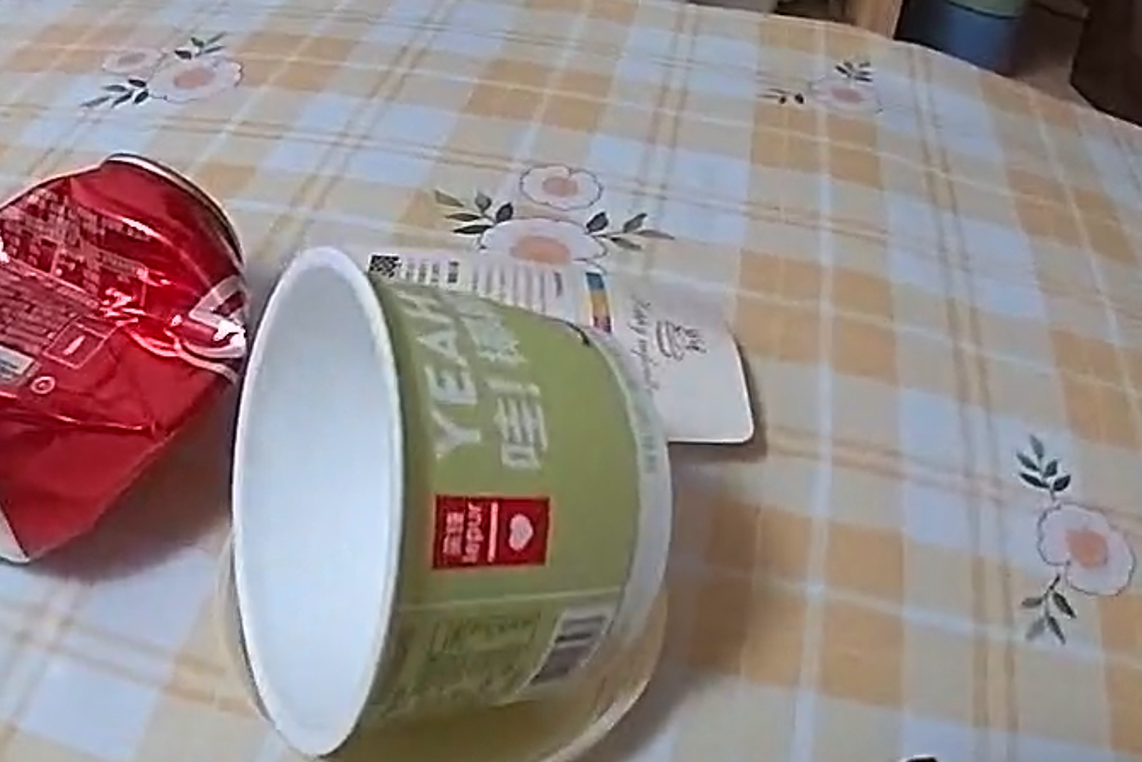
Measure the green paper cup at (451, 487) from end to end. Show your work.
Real size: about 6.7 cm
Opposite edges: (451, 292), (451, 715)
Size in the image = 715 - 292 = 423 px
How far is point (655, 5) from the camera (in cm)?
44.3
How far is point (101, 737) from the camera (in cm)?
20.7
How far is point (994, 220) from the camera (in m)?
0.339
